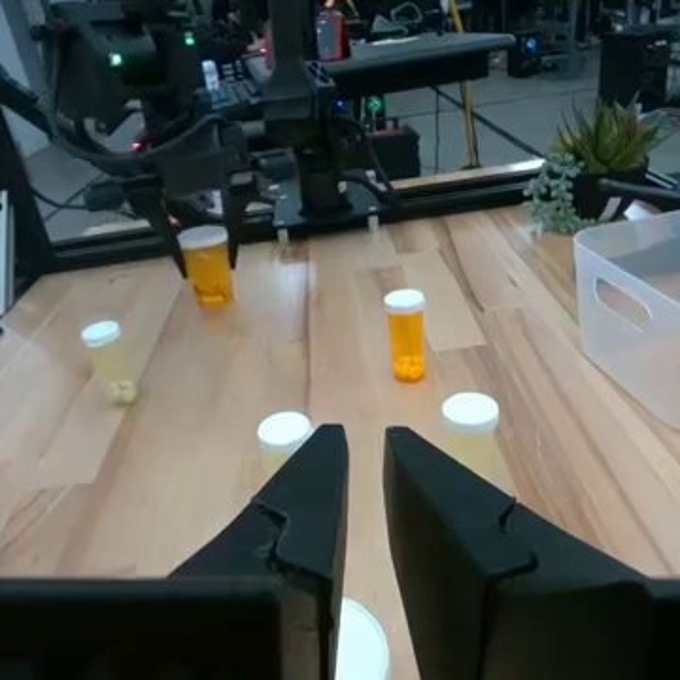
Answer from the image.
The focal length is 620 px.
> By how much should the gripper move forward to bring its tips level with the white cap at (471, 407) (centimetres)? Roughly is fine. Answer in a sentence.
The approach-axis offset between the TCP and the white cap at (471, 407) is 17 cm.
> How far to the side of the end effector does the white cap at (471, 407) lie (centimetres)? Roughly is fine. Answer in a sentence.
The off-center distance of the white cap at (471, 407) from the gripper centerline is 6 cm right.
